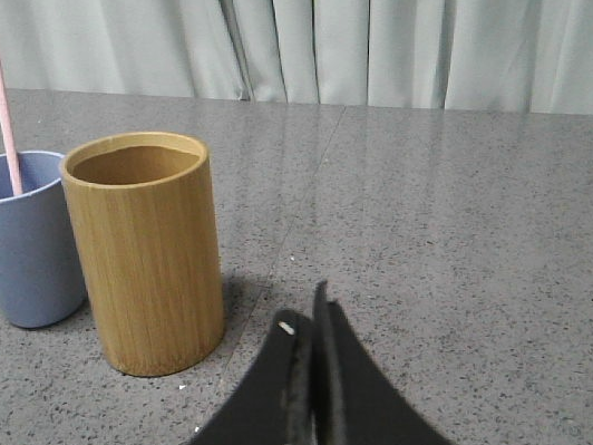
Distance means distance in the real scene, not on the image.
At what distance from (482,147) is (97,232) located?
0.481m

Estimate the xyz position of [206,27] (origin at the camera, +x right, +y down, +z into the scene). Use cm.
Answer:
(-13.0, -28.3, 78.8)

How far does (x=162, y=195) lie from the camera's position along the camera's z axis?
288 millimetres

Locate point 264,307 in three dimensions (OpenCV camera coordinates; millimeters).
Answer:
(-23, 61, 397)

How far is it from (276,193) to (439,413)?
0.292m

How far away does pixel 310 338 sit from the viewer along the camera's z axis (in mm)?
99

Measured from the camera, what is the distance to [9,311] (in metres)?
0.374

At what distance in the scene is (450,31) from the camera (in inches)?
28.32

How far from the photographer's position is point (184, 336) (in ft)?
1.097

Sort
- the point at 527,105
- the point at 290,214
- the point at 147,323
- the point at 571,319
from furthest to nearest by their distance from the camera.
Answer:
1. the point at 527,105
2. the point at 290,214
3. the point at 571,319
4. the point at 147,323

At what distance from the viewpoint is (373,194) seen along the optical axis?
54.3 cm

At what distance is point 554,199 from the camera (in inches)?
20.70

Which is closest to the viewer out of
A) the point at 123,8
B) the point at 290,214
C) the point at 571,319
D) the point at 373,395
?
the point at 373,395

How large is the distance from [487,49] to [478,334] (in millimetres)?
478

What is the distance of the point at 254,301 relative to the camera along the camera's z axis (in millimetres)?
402

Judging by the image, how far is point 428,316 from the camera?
0.383 meters

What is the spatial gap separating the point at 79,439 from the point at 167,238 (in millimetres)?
118

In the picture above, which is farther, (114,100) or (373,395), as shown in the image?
(114,100)

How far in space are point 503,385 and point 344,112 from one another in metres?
0.504

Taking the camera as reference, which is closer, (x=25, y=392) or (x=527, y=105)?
(x=25, y=392)

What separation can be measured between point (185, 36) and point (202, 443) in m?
0.815

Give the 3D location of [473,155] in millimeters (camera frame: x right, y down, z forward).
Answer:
(200, -76, 621)

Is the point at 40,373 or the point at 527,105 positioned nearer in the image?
the point at 40,373
